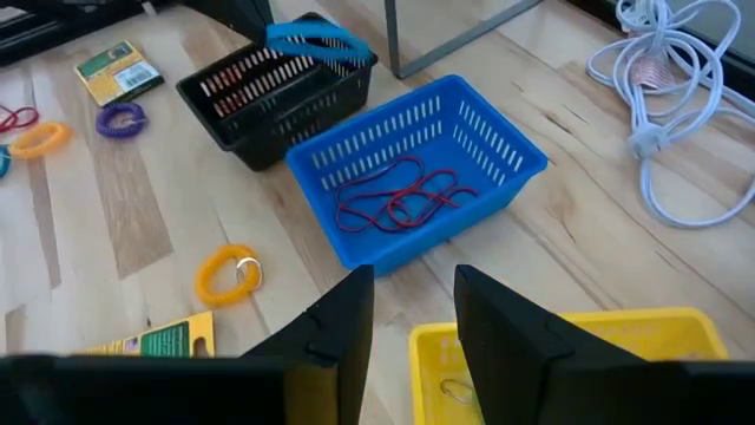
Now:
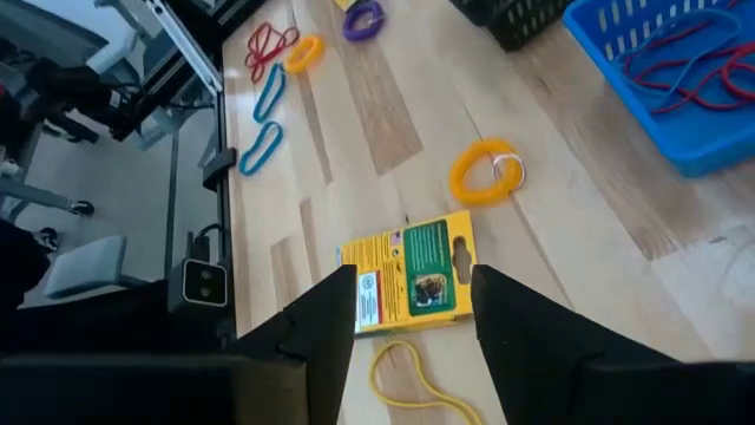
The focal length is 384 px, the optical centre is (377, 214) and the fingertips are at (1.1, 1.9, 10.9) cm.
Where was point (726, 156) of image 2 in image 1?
[390, 263]
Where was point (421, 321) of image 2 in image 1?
out of view
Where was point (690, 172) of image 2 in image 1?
[374, 275]
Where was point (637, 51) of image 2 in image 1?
[343, 186]
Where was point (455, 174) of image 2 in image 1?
[202, 276]
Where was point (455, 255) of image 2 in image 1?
[195, 355]
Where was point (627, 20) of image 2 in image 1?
[332, 164]
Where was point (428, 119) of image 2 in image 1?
[181, 223]
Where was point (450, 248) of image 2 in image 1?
[189, 349]
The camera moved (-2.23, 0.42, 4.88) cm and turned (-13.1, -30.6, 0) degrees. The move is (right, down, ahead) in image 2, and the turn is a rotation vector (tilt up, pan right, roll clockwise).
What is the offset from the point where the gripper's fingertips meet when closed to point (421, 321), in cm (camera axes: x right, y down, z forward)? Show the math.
Match in image 1: out of view, so can't triangulate
Depth ≈ 24.7 cm
Right of the camera = (x - centre x) · depth / focal length = (421 - 377) · 24.7 / 384 = 2.8 cm
Down from the camera = (y - centre y) · depth / focal length = (321 - 214) · 24.7 / 384 = 6.9 cm
From the fingertips = (right, down, depth) - fingertips = (2.8, 6.9, 24.7) - (1.1, 1.9, 10.9) = (1.7, 5.0, 13.8) cm
Would closing now pinch that exact spot? no
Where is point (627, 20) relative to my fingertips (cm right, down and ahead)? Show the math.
Match in image 1: (332, 164)
Lens distortion: small
With the camera's turn undone = (332, 164) rotated by (13.1, 30.6, 0) degrees = (552, 59)
Parallax in x = 552 - 627 = -75 px
Pixels from centre = 552 - 377 = 175 px
Depth = (focal length · move right - pixels from centre · move ahead) / parallax = (384 · (-2.23) - 175 · 4.88) / (-75) = (-856.32 - 854) / (-75) = -1710.32 / (-75) = 22.8 cm
Right of the camera ≈ 15.0 cm
Down from the camera ≈ -11.6 cm
From the fingertips = (right, down, depth) - fingertips = (15.0, -11.6, 22.8) - (1.1, 1.9, 10.9) = (13.9, -13.5, 11.9) cm
Would closing now pinch that exact spot? no
